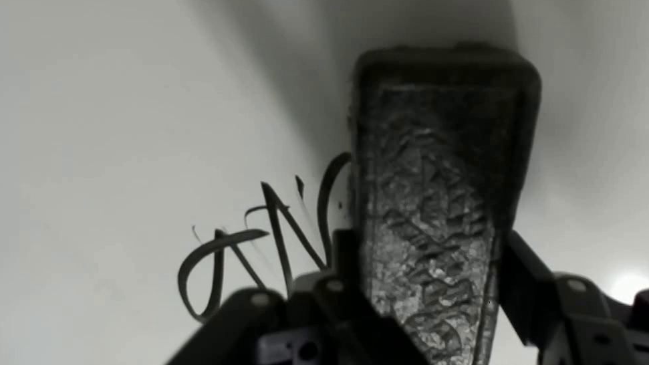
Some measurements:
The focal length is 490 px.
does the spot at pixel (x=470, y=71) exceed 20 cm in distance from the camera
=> No
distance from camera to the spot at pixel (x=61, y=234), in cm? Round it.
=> 21
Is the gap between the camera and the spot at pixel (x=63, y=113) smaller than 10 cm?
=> No
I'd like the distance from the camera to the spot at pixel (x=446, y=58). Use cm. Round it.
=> 13
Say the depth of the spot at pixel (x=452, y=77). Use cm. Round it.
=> 13
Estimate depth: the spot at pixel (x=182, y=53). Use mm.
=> 165
